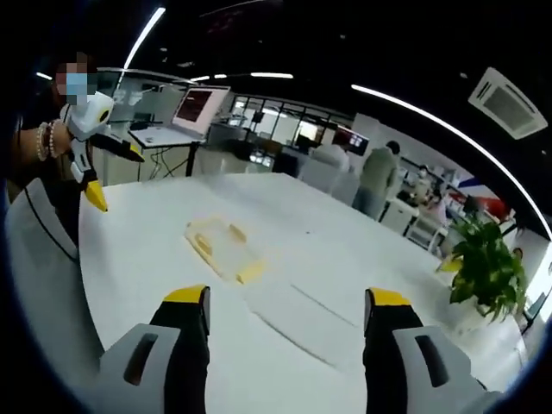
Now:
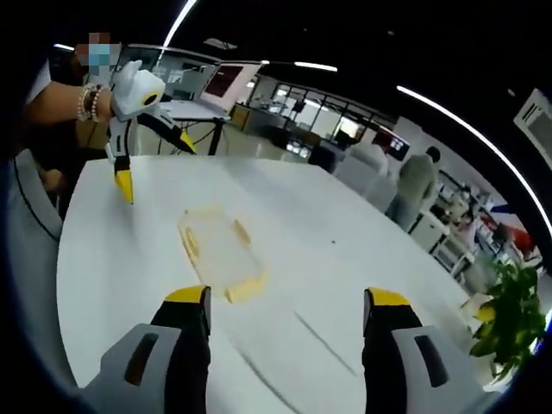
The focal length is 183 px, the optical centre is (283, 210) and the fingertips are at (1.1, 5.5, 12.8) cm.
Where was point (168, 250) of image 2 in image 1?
[184, 254]
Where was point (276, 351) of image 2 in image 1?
[283, 311]
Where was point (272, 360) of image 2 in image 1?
[282, 317]
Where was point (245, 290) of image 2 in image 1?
[250, 273]
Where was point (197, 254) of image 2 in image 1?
[210, 253]
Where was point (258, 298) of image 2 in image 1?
[261, 278]
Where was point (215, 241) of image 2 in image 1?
[218, 242]
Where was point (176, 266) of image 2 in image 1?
[191, 264]
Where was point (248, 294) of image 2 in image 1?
[253, 275]
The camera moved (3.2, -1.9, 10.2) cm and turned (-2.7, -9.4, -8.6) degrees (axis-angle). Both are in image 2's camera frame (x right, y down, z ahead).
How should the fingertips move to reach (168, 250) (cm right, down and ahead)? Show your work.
Match in image 1: (184, 254)
Lens distortion: too large to triangulate
Depth by eye ≈ 24.4 cm
Right of the camera ≈ -18.3 cm
Down from the camera ≈ 6.4 cm
From the fingertips = (right, down, depth) − fingertips = (-18.3, 6.4, 24.4) − (1.1, 5.5, 12.8) = (-19.4, 0.9, 11.6) cm
Between the fingers? no
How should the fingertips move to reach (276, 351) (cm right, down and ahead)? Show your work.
Match in image 1: (283, 311)
Lens distortion: too large to triangulate
Depth by eye ≈ 18.5 cm
Right of the camera ≈ -0.9 cm
Down from the camera ≈ 18.2 cm
From the fingertips = (right, down, depth) − fingertips = (-0.9, 18.2, 18.5) − (1.1, 5.5, 12.8) = (-2.0, 12.7, 5.7) cm
Between the fingers? no
